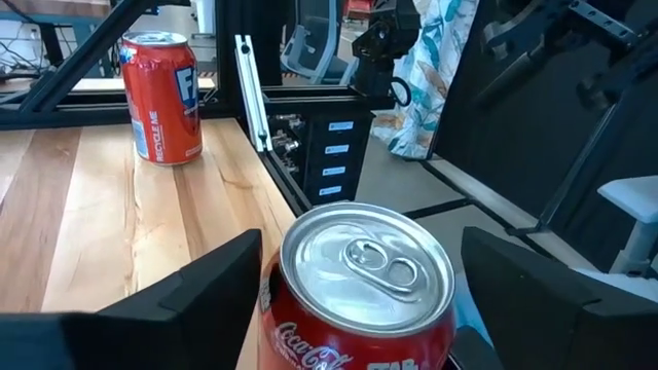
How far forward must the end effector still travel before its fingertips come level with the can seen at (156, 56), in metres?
Estimated 0.219 metres.
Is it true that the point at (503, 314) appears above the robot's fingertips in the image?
No.
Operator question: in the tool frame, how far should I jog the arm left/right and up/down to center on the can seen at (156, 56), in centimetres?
Go 16.6 centimetres left and 6.5 centimetres up.
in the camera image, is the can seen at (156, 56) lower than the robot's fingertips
No.
